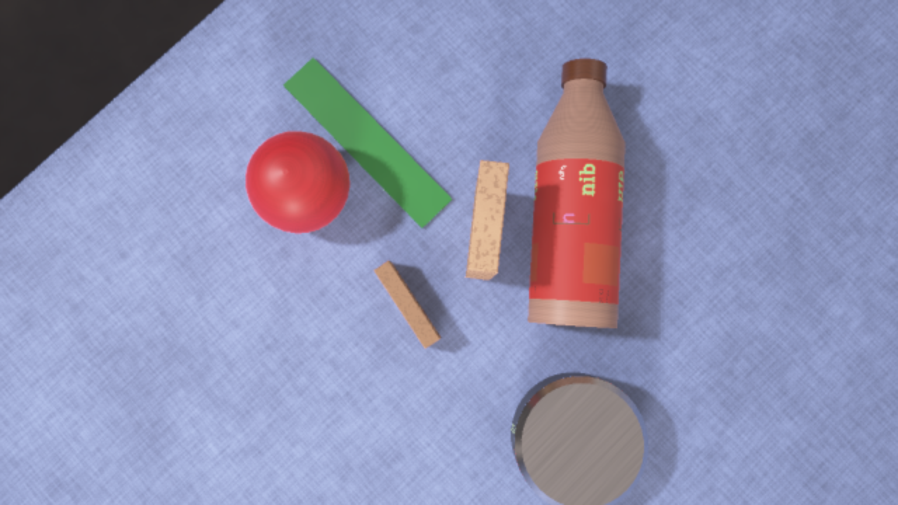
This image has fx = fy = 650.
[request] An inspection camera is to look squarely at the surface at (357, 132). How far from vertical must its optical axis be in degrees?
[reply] 0
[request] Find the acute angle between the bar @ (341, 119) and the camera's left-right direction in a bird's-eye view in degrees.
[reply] 46
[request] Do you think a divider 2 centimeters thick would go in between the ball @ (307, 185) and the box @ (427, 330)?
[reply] Yes.
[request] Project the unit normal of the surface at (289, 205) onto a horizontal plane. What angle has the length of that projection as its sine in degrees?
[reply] 37
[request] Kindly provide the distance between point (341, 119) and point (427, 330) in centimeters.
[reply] 16
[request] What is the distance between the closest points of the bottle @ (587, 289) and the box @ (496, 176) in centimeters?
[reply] 2
